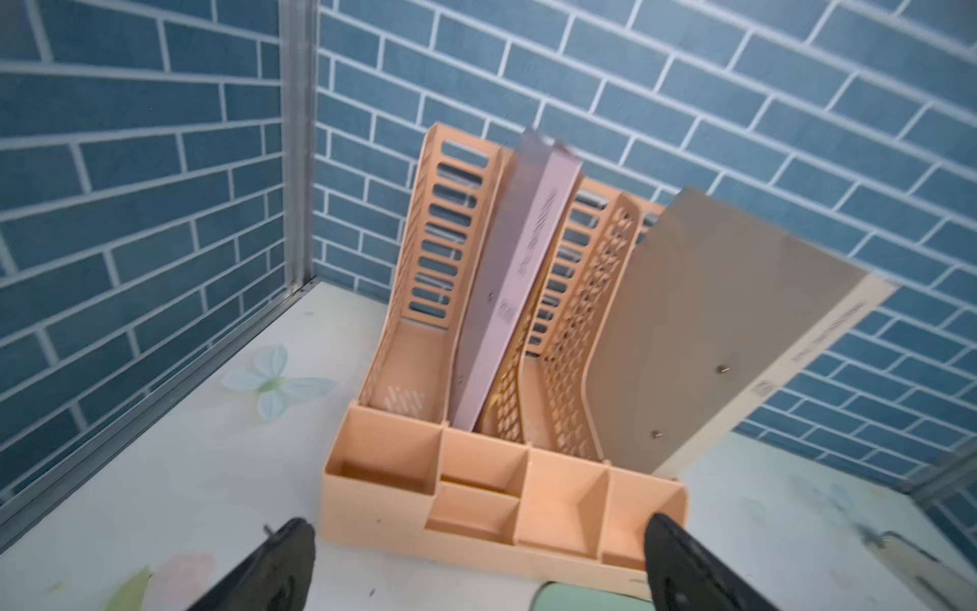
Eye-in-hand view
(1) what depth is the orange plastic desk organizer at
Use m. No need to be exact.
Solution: 0.34
